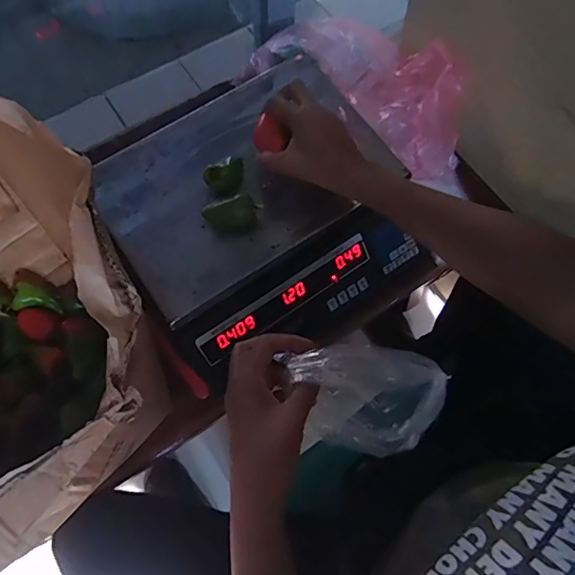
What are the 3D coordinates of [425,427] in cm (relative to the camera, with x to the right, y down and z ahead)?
(11.6, 11.8, 40.9)

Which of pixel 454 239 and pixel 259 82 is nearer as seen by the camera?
pixel 454 239

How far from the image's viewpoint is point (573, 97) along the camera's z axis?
0.50 metres

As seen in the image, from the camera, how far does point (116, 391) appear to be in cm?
37.2

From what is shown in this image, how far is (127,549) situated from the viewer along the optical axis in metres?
0.52

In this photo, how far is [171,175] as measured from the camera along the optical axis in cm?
57.9

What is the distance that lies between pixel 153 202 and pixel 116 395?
274mm

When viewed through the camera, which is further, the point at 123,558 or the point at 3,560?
the point at 123,558

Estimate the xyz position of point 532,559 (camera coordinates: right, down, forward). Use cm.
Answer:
(13.2, 14.6, 26.0)

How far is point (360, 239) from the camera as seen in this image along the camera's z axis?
1.937ft

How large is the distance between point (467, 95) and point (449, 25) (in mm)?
88

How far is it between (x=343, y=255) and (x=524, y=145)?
261 millimetres

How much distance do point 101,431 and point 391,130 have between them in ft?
1.64

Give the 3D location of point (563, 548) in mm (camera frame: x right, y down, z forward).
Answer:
(145, 137, 254)

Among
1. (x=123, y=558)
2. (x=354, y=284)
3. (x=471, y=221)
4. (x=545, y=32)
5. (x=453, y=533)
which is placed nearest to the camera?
(x=453, y=533)

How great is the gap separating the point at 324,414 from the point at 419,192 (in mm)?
227

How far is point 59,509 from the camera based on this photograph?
1.222ft

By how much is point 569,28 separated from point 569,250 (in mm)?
220

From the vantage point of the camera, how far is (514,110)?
0.57 meters

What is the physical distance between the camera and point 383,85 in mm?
713

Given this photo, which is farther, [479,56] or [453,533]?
[479,56]

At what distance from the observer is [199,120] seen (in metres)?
0.61

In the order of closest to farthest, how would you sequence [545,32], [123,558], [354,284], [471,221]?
[471,221]
[545,32]
[123,558]
[354,284]
